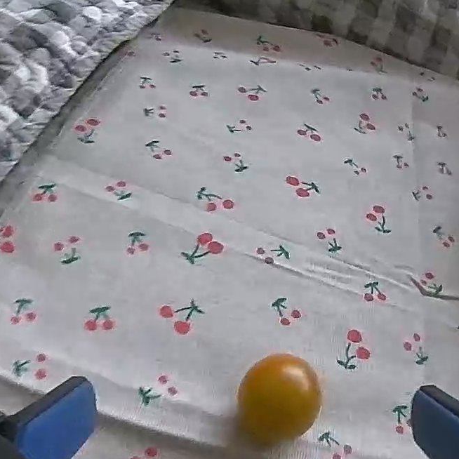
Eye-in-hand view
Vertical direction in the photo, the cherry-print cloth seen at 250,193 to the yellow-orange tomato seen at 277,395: down.
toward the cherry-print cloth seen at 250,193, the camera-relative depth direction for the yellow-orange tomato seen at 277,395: farther
